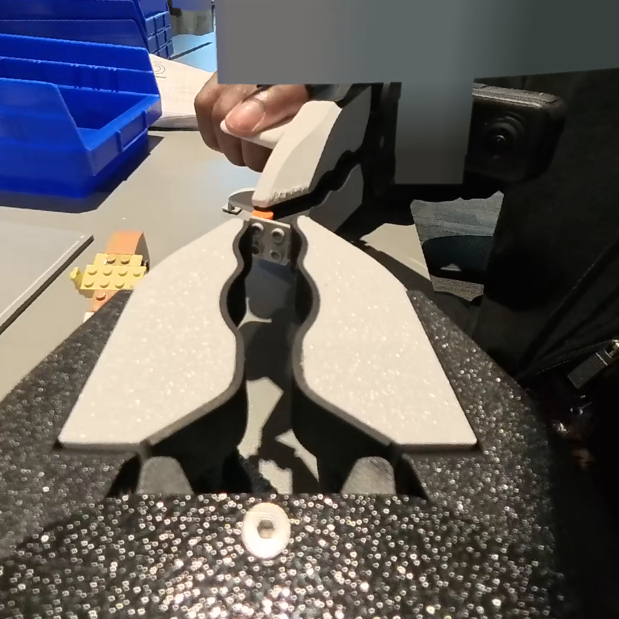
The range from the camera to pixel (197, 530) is 5.2 cm.
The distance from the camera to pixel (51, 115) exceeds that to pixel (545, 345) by 5.4 cm.
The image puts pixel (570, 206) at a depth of 22.4 cm.
